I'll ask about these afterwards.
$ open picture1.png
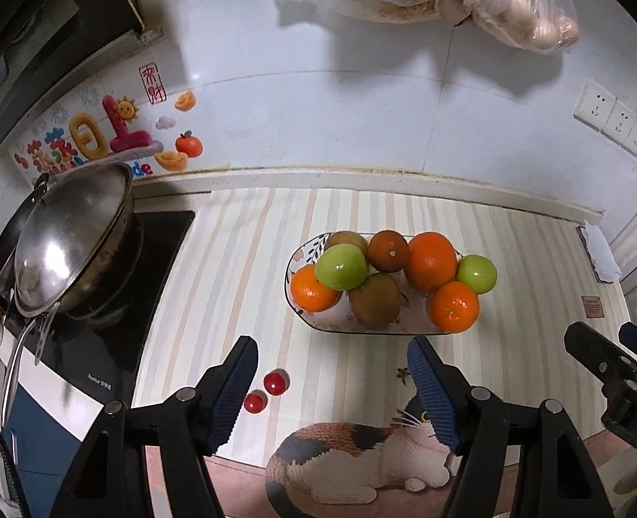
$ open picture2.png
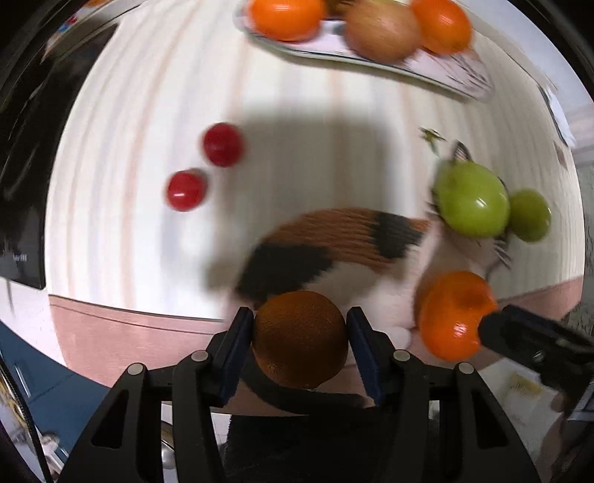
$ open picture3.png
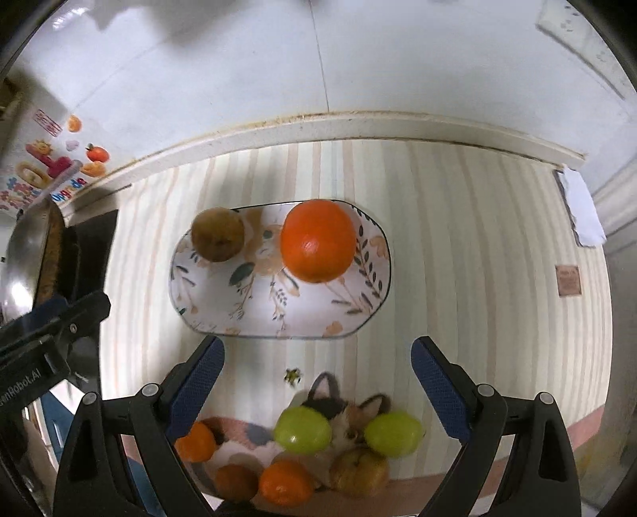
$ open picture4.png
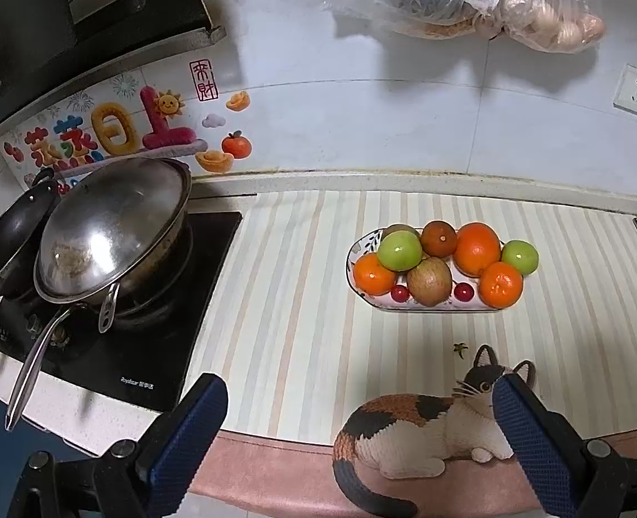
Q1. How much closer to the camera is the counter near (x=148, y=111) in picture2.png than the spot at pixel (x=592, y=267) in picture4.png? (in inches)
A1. 13.6 inches

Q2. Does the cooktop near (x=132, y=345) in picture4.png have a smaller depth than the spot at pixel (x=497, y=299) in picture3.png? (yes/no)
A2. no

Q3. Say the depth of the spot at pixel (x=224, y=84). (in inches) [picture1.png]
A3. 13.6 inches

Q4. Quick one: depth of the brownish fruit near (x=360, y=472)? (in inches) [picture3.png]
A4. 7.3 inches

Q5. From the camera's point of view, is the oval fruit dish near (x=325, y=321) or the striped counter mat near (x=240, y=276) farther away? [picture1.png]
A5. the striped counter mat

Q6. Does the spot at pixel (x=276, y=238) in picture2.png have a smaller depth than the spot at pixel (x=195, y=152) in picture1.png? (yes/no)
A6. yes

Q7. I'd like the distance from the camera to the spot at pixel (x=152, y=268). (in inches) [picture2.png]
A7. 5.4 inches

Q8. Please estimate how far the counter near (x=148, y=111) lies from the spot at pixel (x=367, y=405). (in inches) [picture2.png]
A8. 12.0 inches

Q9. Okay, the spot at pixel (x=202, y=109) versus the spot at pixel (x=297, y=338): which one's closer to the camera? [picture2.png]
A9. the spot at pixel (x=297, y=338)

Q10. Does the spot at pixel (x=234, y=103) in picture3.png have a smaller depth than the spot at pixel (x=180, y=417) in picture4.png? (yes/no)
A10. no

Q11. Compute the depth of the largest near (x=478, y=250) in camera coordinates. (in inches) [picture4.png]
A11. 17.8 inches

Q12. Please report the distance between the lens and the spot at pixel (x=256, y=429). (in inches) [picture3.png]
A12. 10.0 inches

